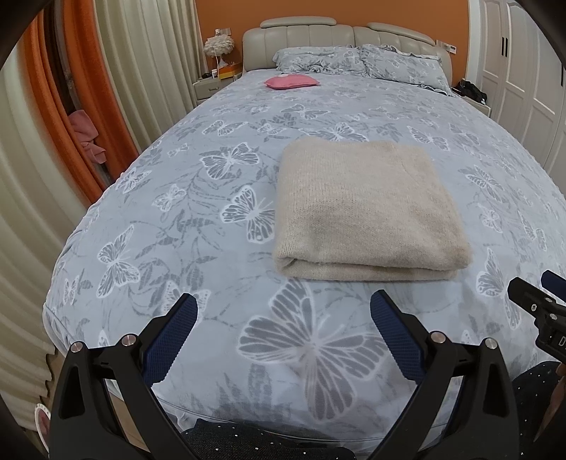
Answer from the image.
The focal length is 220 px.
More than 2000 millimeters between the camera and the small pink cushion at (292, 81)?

no

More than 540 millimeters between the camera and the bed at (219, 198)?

no

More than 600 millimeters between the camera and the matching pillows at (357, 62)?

yes

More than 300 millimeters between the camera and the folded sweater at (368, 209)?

no

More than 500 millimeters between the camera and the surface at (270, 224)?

no

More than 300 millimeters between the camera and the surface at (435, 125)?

yes

